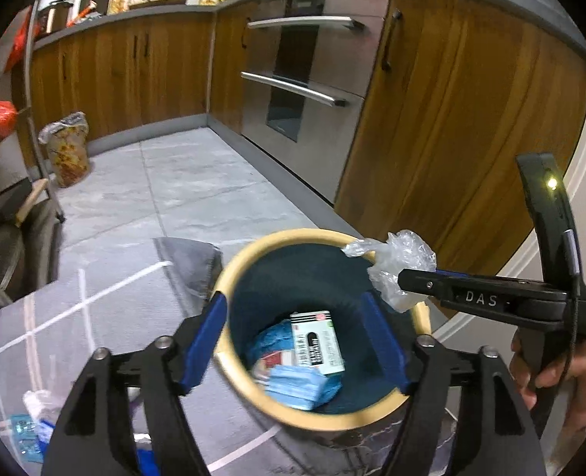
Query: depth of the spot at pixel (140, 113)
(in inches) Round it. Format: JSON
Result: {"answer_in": 38}
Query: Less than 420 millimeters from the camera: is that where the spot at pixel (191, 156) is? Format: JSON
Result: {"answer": false}
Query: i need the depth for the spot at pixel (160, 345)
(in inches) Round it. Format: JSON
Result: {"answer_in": 3}
